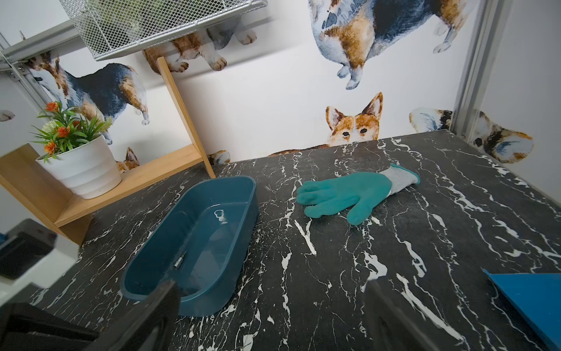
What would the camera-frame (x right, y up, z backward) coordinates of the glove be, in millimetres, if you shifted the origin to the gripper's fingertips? [168, 30, -275]
